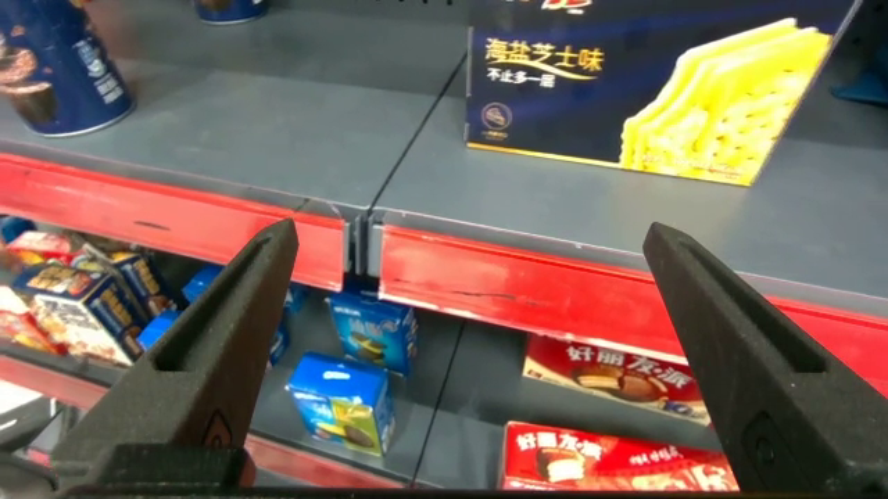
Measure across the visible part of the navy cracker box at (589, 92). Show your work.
Actual span ≈ 17.8 cm
Edges: (468, 92), (804, 92)
Span in the image = 804 − 468 = 336 px
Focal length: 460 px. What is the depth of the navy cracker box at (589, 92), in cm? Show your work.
Distance = focal length × actual span / span in the image = 460 × 17.8 / 336 = 24.4 cm
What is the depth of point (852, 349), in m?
0.212
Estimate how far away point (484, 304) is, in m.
0.250
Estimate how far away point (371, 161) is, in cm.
28.6
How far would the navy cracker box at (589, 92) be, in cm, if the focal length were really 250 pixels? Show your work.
Distance = focal length × actual span / span in the image = 250 × 17.8 / 336 = 13.2 cm
